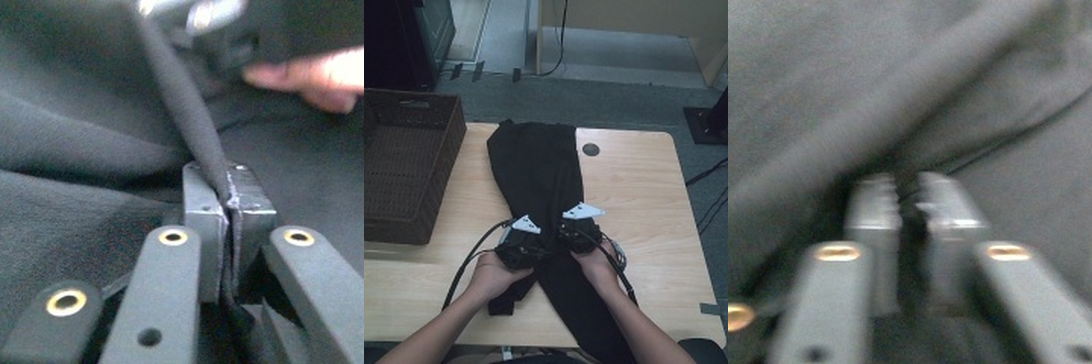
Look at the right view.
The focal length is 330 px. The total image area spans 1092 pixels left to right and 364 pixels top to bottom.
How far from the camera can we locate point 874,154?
120mm

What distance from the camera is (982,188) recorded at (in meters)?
0.145

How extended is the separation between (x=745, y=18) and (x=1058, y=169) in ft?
0.573

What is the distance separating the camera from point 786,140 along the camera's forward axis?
14.4cm

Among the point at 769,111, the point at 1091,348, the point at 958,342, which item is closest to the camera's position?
the point at 1091,348

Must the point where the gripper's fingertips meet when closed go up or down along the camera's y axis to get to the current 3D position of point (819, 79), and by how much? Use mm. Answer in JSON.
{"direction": "up", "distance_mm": 57}

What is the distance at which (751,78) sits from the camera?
0.157m

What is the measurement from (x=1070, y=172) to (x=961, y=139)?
0.158ft

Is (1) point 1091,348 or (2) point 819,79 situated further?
(2) point 819,79

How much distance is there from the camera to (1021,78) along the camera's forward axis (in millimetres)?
162

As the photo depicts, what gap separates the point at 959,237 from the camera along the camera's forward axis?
0.261ft

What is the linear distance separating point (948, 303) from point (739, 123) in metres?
0.126

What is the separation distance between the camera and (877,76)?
0.521 feet

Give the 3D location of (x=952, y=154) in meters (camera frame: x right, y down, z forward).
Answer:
(0.018, -0.012, 0.142)

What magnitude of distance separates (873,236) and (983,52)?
0.362 feet

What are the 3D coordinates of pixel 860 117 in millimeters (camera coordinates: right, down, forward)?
(-18, -23, 118)

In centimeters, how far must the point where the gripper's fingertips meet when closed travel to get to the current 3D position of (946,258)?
3.7

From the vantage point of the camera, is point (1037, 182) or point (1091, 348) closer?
point (1091, 348)

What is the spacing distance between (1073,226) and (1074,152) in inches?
1.36

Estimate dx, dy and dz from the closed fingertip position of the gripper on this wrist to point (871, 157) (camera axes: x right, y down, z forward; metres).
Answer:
(-0.011, -0.016, 0.006)

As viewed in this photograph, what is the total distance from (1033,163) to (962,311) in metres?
0.088

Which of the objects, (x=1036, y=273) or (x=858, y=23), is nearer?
(x=1036, y=273)

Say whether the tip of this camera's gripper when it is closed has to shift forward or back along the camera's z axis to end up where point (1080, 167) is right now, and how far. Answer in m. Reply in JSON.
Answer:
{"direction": "forward", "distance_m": 0.034}

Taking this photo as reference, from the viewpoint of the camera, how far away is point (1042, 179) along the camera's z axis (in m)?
0.144

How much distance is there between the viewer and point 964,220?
8.2 centimetres

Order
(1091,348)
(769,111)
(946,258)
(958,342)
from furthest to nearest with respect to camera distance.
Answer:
(769,111) > (958,342) > (946,258) > (1091,348)

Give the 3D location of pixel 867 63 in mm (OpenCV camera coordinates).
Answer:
(-22, -59, 163)
